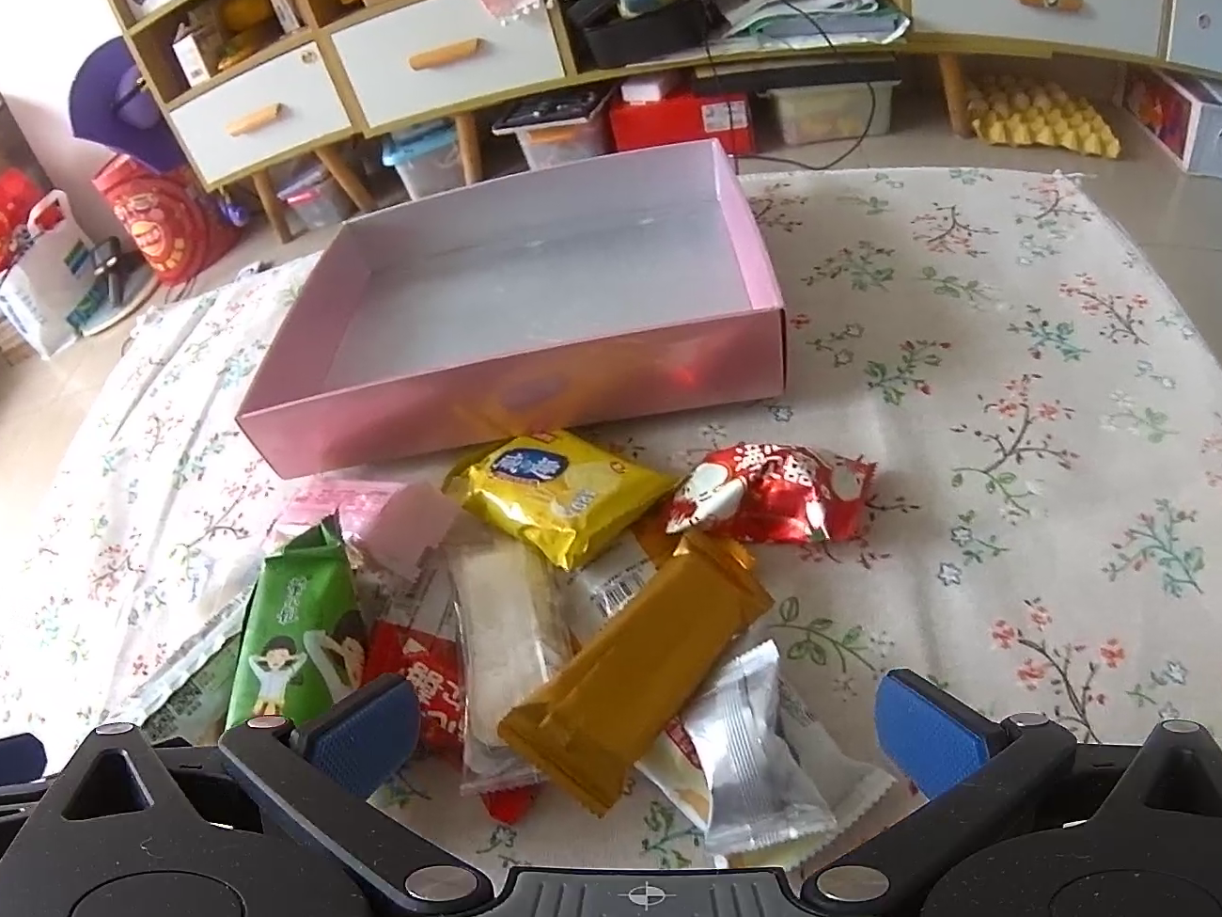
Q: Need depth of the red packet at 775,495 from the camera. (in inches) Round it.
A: 10
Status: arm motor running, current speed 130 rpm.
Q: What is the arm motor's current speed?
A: 130 rpm.
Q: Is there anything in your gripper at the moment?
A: No, my gripper is open and isn't holding anything.
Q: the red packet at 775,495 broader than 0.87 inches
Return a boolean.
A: true
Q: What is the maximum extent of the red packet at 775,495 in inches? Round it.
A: 3
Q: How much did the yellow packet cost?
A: I can't tell the price of the yellow packet from a photo.
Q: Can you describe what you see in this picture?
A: An assortment of wrapped packets lies beside an open box on a floral cloth, with a cabinet and various household items behind.
